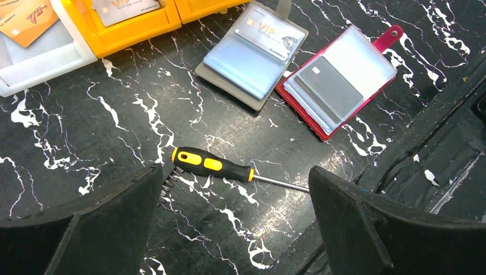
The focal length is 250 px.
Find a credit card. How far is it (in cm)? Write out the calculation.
Pixel: (260, 28)
Endpoints: (241, 16), (296, 49)
Apparent size = √((296 - 241)² + (49 - 16)²) = 64 px
Actual size ≈ 9.4 cm
Distance from the camera = focal length × actual size / apparent size = 250 × 9.4 / 64 = 36.7 cm
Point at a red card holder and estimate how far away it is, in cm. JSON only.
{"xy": [390, 36], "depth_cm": 36.2}
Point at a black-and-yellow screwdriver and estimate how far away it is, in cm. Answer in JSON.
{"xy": [195, 160], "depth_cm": 29.7}
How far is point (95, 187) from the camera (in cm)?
31.0
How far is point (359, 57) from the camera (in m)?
0.353
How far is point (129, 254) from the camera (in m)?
0.105
